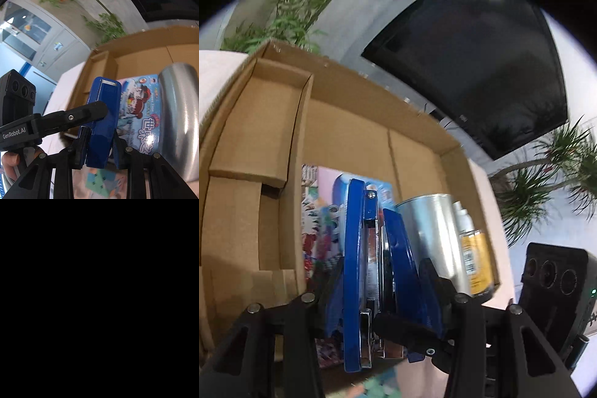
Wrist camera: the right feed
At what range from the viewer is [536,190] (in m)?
1.12

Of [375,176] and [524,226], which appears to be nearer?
[375,176]

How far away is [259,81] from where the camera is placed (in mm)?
139

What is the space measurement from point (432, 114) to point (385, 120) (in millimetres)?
723

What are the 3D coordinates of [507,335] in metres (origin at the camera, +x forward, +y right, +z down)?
(0.054, 0.048, 0.056)

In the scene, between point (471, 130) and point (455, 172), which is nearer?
point (455, 172)

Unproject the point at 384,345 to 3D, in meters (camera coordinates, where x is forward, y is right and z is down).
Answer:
(0.100, -0.008, 0.100)

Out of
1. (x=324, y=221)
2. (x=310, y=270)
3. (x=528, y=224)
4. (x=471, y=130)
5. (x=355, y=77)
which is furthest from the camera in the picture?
(x=528, y=224)

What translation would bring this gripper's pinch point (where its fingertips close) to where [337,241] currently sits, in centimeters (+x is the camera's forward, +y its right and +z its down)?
(2.7, -4.3, -0.6)

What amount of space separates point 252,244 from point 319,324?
8.7 centimetres

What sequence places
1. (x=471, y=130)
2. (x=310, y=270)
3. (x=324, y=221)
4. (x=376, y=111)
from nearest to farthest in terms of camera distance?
(x=310, y=270) < (x=324, y=221) < (x=376, y=111) < (x=471, y=130)

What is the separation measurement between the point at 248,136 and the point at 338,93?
7.29 inches

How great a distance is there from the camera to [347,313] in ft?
0.30

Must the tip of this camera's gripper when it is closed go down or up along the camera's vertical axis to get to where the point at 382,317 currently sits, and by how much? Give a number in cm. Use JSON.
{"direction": "down", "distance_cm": 2.5}

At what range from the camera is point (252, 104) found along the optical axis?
129 mm

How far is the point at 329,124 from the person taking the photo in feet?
0.84

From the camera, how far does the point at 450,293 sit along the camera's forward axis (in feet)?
0.27

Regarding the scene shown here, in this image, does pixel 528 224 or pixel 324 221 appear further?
pixel 528 224

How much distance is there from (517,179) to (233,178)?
1532mm

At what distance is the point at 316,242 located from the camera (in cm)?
14.2

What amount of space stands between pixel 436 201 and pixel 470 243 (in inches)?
3.81

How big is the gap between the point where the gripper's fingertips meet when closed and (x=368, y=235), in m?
0.02

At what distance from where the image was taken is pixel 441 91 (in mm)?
683

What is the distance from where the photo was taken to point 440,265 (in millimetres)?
199

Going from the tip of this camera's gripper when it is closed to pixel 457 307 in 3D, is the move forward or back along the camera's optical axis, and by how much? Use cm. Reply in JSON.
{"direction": "back", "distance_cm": 5.6}

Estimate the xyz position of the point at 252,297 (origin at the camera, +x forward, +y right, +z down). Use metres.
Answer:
(0.087, -0.100, 0.067)

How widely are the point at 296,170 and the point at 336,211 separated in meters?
0.06
